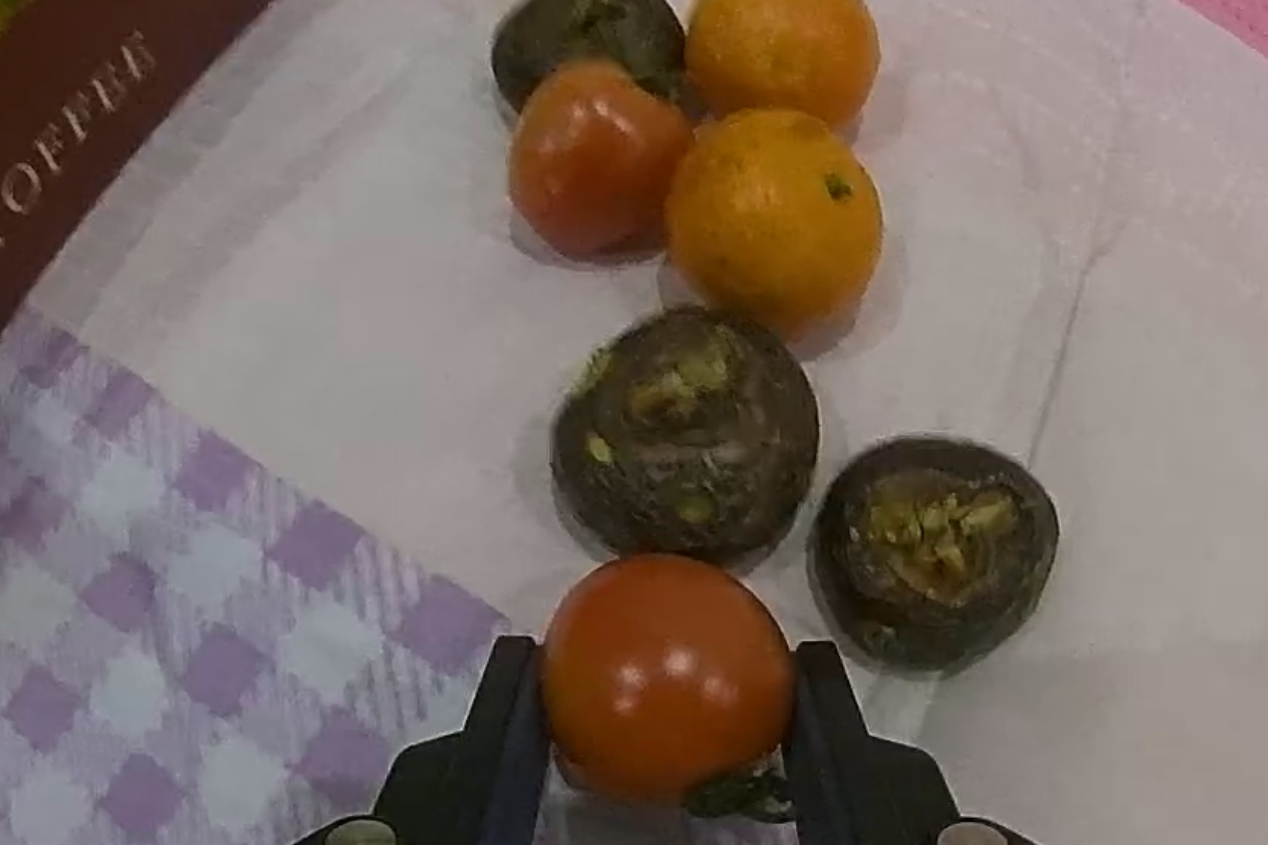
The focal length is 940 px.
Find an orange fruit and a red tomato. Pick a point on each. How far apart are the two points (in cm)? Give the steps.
Orange fruit: at (770, 212), depth ≈ 14.2 cm
Red tomato: at (669, 666), depth ≈ 10.3 cm
Difference across the image ≈ 6.2 cm
Depth difference = 14.2 − 10.3 = 3.9 cm
Total distance = √(difference across the image² + depth difference²) = √(6.2² + 3.9²) = 7.3 cm
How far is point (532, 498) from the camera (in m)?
0.148
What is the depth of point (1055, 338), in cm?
16.8
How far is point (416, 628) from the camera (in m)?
0.137
